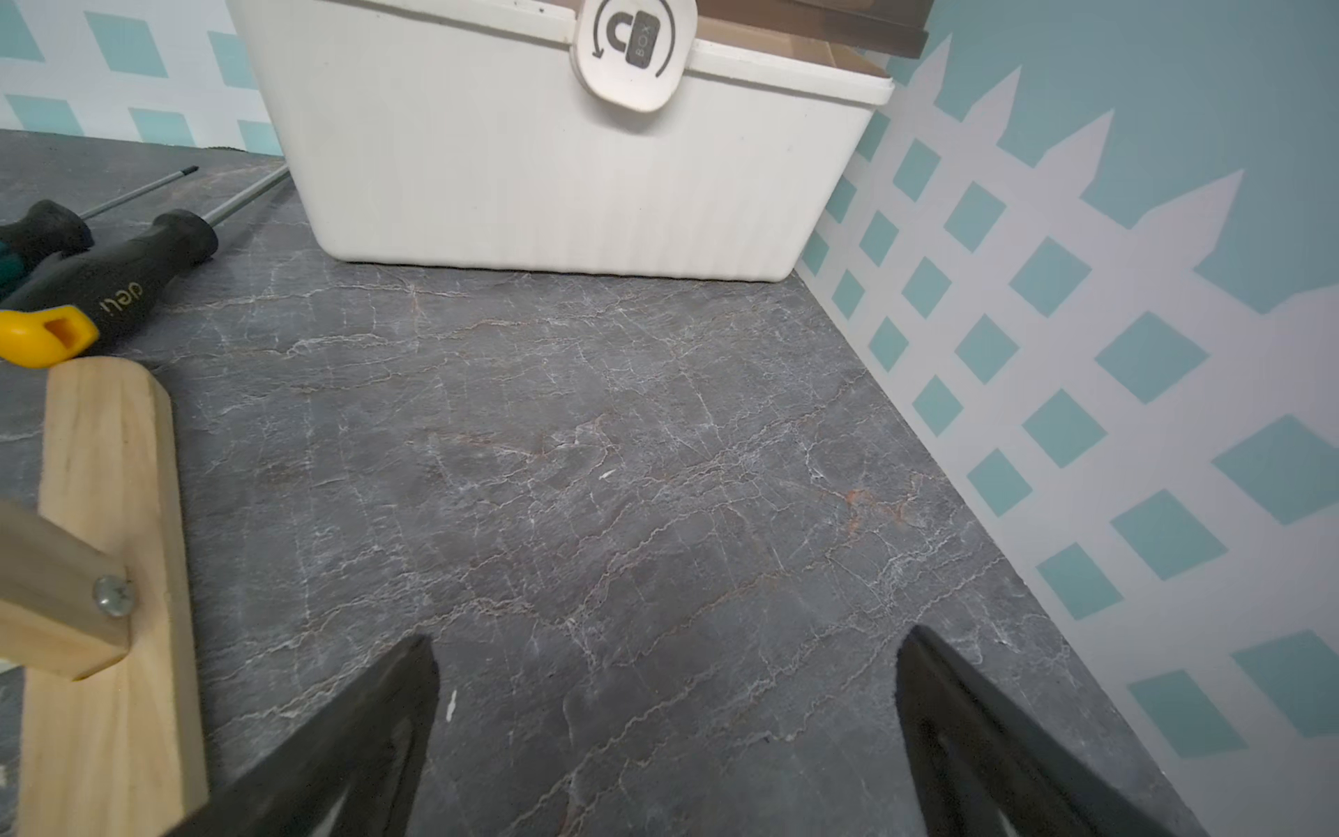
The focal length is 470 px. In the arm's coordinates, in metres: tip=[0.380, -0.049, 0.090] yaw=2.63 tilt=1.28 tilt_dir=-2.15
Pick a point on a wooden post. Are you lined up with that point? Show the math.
Wooden post: pixel (114, 742)
Where the gripper would land, going straight down: (609, 765)
Offset right in the picture ≈ -0.128 m
Offset up in the picture ≈ -0.004 m
Picture right, in the arm's axes = (cos(yaw), sin(yaw)) = (cos(2.63), sin(2.63)) = (-0.872, 0.490)
Picture up, in the arm's axes = (-sin(yaw), cos(yaw)) = (-0.490, -0.872)
Move = offset right × picture right + offset up × picture up = -0.128 × (-0.872, 0.490) + (-0.004) × (-0.490, -0.872) = (0.114, -0.059) m
New position = tip + move = (0.380, -0.049) + (0.114, -0.059) = (0.494, -0.108) m
Length of the move = √(0.114² + (-0.059)²) = 0.128 m
Lined up (within 0.02 m)? 0.128 ≥ 0.02, so no
